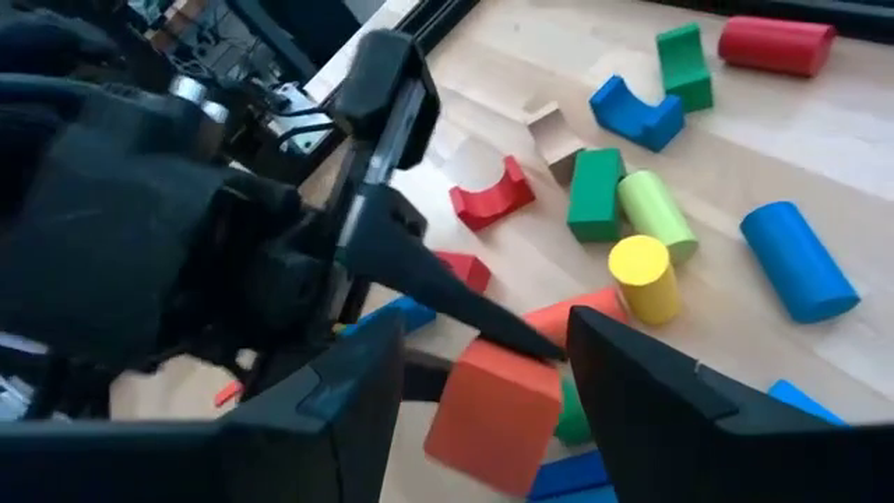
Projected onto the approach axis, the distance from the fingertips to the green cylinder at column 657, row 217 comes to 175 mm.
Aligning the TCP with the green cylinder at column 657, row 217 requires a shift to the right.
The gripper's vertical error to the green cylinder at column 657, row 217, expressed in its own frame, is 24 mm down.
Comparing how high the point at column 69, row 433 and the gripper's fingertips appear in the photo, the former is lower.
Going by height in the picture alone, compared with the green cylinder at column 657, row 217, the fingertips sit lower.
